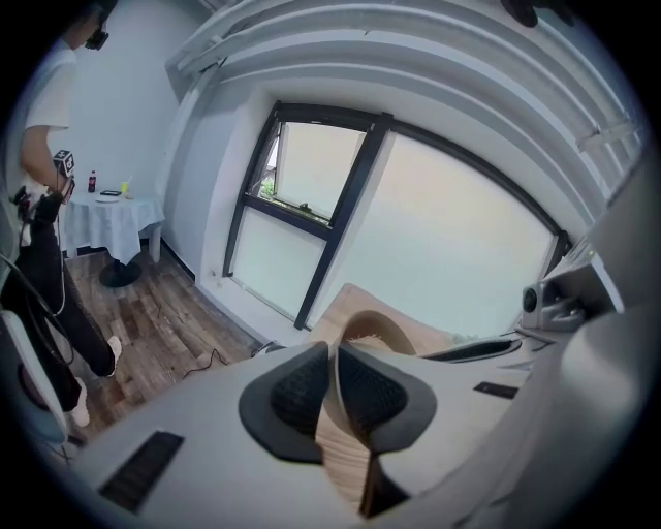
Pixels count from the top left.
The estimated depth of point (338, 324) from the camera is 17 in.
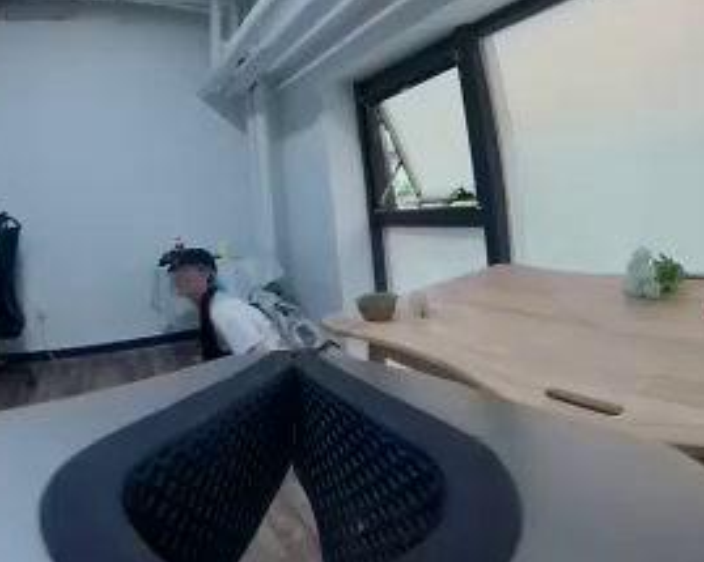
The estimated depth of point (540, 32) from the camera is 53 in.
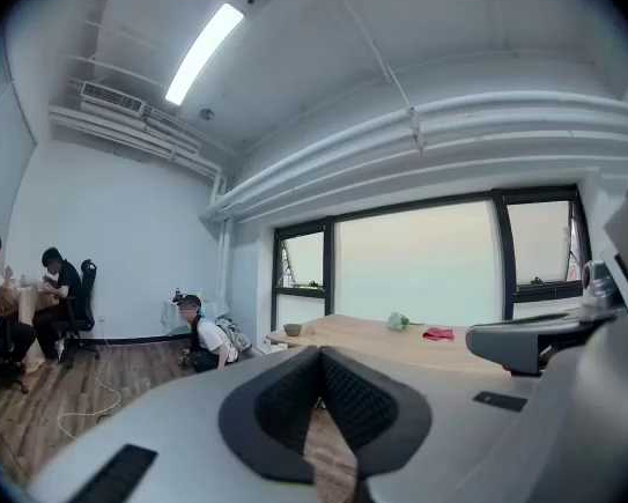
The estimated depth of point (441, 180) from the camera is 44 in.
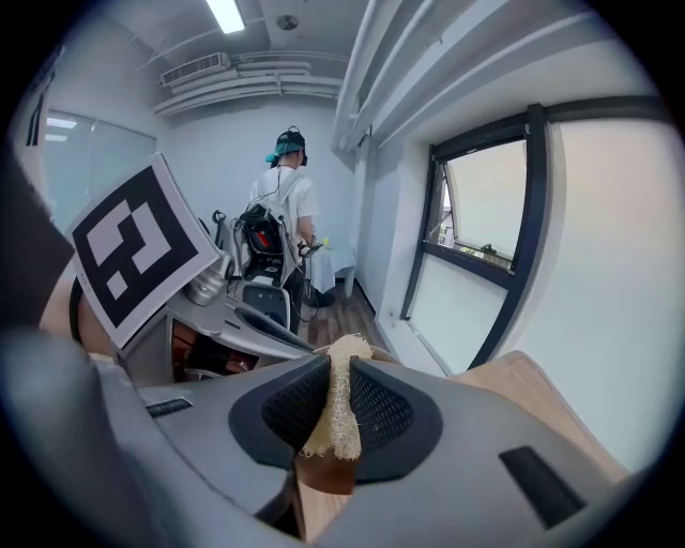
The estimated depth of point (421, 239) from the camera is 52 in.
